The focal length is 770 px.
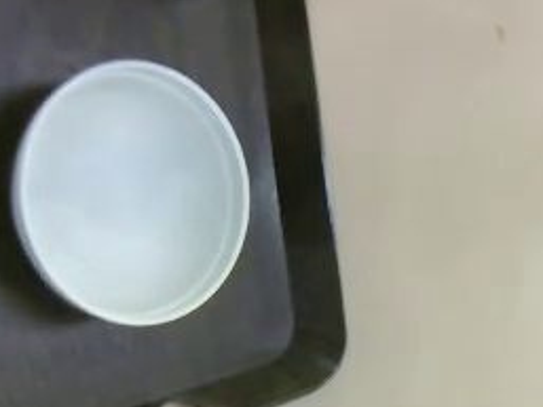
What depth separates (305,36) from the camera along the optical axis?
0.449m

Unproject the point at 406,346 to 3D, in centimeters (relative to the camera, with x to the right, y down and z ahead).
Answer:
(9.5, 10.1, 52.8)

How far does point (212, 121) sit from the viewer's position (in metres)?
0.373

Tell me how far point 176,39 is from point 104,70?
9.6cm

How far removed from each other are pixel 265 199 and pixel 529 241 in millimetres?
277

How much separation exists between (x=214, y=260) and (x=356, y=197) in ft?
0.518

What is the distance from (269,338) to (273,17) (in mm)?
194

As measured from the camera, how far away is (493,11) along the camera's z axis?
612 millimetres

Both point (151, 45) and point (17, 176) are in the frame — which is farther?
point (151, 45)

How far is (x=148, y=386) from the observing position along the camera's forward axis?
40.5 cm

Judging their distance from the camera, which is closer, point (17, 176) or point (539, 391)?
point (17, 176)

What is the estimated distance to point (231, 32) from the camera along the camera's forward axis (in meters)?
0.451

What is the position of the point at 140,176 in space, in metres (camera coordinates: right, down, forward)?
(-0.067, -0.015, 0.387)

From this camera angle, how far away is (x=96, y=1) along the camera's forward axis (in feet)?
1.300

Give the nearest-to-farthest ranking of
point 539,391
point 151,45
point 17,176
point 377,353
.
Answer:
1. point 17,176
2. point 151,45
3. point 377,353
4. point 539,391

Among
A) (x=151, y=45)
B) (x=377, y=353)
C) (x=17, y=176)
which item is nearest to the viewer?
(x=17, y=176)

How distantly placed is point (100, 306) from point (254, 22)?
20.9 cm

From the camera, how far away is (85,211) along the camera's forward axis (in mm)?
373

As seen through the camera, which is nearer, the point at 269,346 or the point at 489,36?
the point at 269,346

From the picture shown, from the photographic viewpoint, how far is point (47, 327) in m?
0.368

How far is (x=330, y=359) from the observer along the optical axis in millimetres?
460

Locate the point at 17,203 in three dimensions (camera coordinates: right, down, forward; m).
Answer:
(-0.111, -0.002, 0.323)

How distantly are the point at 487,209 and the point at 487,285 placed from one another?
0.198 ft
